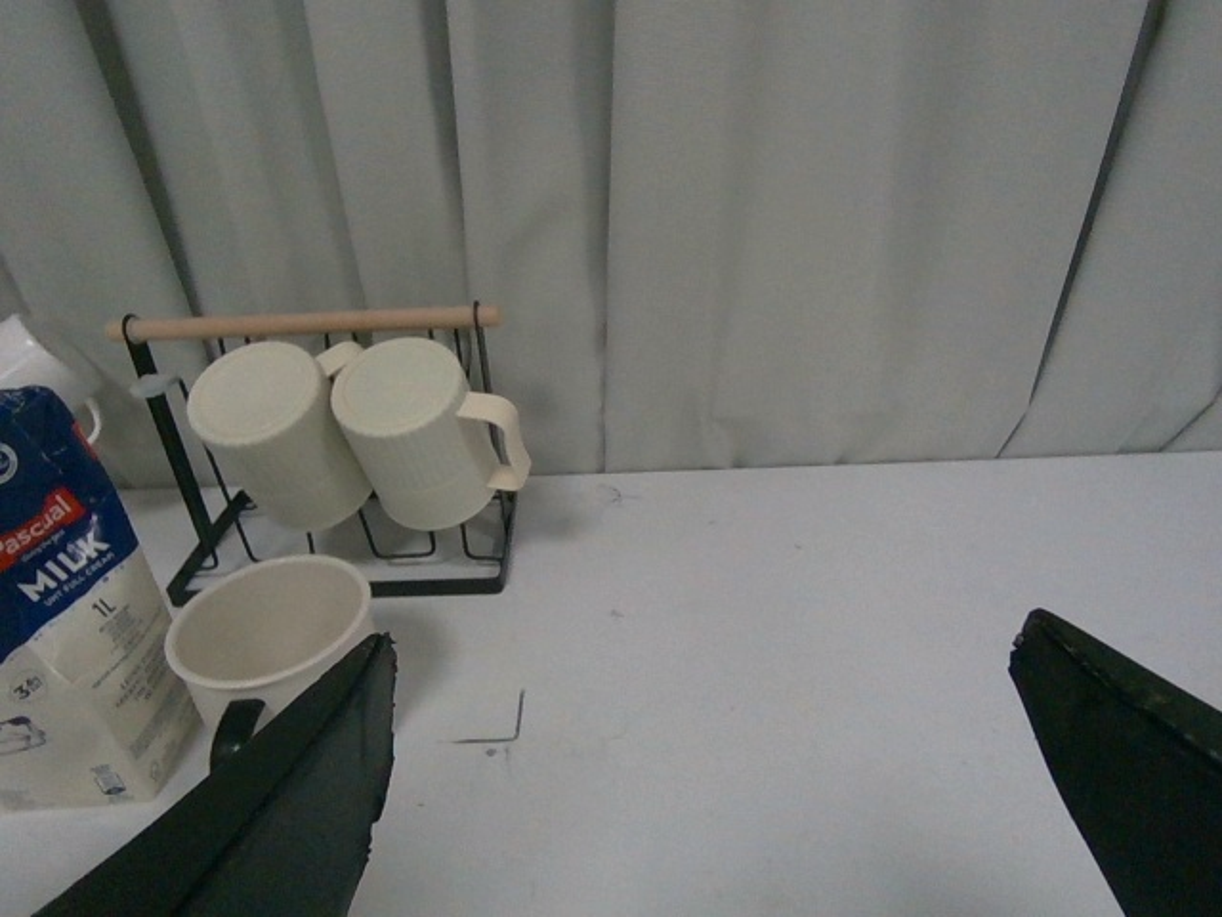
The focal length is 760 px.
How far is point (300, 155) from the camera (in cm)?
46.7
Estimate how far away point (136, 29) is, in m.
0.442
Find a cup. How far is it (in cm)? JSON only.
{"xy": [405, 405], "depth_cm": 41.4}
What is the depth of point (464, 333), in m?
0.498
